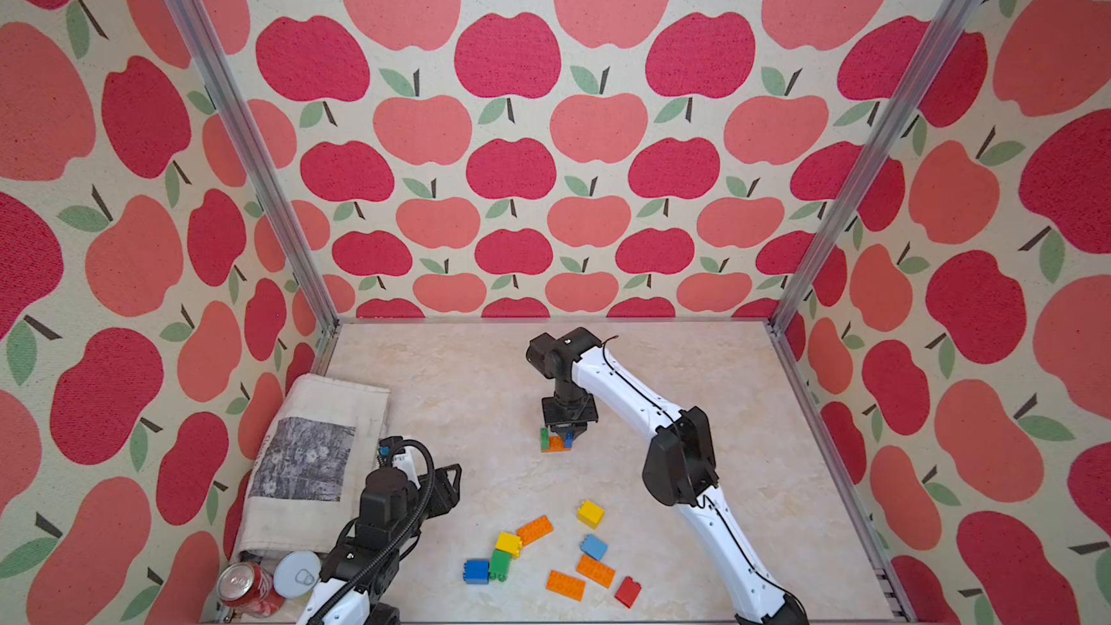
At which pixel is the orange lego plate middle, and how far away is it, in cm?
(589, 567), 83.4 cm
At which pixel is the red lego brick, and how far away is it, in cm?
(628, 591), 80.6 cm
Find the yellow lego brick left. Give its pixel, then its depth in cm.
(511, 543), 84.4 cm
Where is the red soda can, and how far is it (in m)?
(258, 588), 0.730 m
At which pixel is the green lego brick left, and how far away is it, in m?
(499, 561), 0.832 m
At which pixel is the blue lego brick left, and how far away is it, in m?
(475, 571), 0.814 m
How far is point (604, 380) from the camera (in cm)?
71.2
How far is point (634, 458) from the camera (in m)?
0.981
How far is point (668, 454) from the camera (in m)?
0.624
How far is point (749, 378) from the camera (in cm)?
112.3
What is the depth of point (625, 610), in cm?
79.4
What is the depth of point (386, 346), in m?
1.193
